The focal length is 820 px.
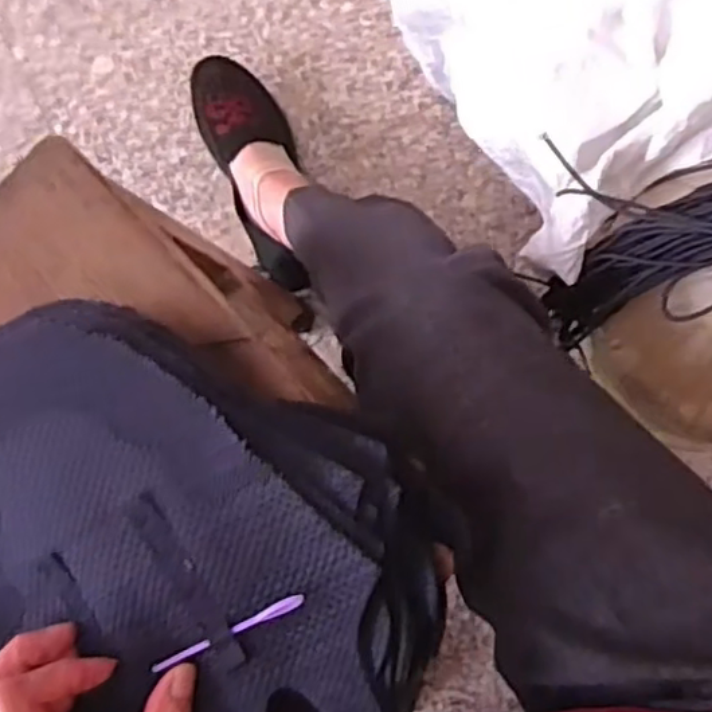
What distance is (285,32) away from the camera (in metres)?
0.922

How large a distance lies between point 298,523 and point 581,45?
0.351 m

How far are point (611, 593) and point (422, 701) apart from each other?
46.2 cm

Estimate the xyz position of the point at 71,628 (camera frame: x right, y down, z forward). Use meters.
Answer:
(-0.133, 0.129, 0.389)

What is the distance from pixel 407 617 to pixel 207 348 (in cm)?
19.1

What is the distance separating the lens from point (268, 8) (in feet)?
3.028

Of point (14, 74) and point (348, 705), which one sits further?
point (14, 74)

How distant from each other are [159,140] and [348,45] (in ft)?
0.747

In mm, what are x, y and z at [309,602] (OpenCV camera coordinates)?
(-21, 112, 366)

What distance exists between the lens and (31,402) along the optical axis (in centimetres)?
39.9

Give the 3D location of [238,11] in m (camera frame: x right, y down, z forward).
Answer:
(-0.122, -0.364, 0.925)

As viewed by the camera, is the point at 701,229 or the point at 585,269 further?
the point at 585,269

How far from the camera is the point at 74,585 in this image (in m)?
0.391

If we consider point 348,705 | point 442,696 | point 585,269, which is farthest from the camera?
point 442,696

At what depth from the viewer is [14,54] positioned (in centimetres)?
100.7

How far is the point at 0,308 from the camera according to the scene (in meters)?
0.480

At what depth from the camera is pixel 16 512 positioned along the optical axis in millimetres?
398

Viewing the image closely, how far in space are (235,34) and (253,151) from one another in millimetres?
201

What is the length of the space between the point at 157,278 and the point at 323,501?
0.164 meters

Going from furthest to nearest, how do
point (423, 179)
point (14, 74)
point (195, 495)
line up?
point (14, 74), point (423, 179), point (195, 495)

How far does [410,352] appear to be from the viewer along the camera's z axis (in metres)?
0.455

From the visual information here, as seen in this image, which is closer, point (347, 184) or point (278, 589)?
point (278, 589)

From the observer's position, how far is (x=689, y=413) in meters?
0.523
